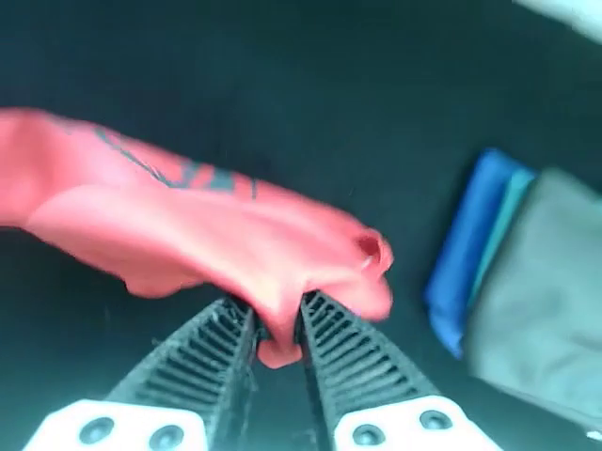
the surface at (420,210) range from camera (inches) = 13.5
the surface at (485,236) vs the surface at (318,317) nearer camera = surface at (318,317)
distance from camera to the surface at (436,166) (inches) = 13.8
the surface at (401,308) distance to camera (inches) = 12.9
